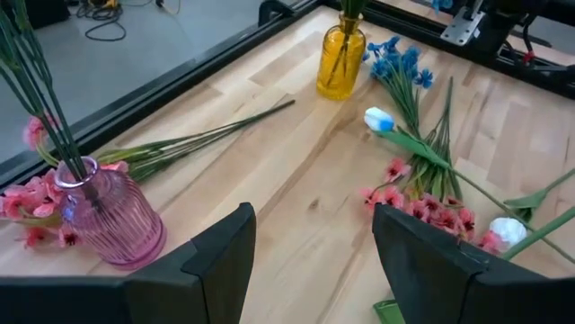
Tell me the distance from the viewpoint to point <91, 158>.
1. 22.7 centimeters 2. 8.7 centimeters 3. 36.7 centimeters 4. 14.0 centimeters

1

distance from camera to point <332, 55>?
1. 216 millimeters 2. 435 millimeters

2

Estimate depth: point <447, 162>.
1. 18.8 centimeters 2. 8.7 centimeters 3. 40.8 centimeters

3

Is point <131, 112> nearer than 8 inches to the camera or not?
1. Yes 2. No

2

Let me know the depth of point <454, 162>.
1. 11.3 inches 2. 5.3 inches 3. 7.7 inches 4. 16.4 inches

4

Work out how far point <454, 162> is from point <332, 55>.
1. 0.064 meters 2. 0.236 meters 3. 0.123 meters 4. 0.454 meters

2

